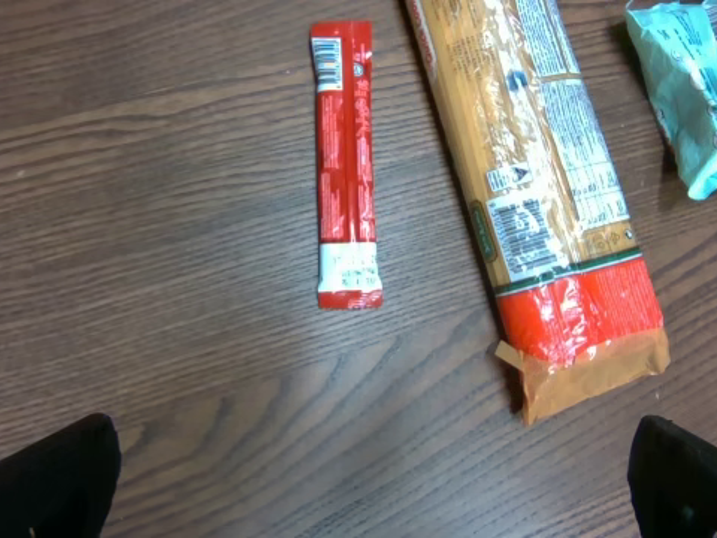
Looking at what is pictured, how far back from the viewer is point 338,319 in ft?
0.834

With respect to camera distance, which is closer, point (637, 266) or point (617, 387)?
point (637, 266)

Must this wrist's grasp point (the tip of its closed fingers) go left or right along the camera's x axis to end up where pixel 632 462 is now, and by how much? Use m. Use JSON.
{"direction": "right", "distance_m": 0.049}

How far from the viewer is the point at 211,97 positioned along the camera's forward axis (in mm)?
259

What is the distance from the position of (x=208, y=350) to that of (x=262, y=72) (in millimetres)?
151

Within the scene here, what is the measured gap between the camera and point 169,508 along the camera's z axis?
0.233 metres

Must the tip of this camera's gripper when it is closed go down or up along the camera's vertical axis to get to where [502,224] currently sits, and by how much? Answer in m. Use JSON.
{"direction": "up", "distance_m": 0.057}

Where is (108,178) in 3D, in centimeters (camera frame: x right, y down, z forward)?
(-12.7, -4.6, 24.7)

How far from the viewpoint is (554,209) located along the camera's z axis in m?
0.244

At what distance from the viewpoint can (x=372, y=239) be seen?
0.253 meters

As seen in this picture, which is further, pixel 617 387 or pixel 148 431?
pixel 617 387

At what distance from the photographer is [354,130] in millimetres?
258

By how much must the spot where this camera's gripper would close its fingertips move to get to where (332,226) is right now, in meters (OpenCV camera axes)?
(-0.014, -0.056, 0.158)

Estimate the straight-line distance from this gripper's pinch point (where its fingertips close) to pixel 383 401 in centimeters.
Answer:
16.1

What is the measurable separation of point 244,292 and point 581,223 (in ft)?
0.576

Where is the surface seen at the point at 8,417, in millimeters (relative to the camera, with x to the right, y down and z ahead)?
(-164, 70, 228)

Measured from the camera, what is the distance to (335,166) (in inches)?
10.05

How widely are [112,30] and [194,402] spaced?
19.8 cm

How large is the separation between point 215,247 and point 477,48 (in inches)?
6.68

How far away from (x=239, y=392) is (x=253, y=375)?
0.40 inches

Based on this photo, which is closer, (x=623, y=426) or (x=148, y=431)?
(x=148, y=431)

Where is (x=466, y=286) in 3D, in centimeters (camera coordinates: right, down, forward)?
(5.9, 0.9, 26.6)

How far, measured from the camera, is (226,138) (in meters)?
0.257

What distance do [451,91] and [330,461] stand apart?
20.2 cm

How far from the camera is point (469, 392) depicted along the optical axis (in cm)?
25.9
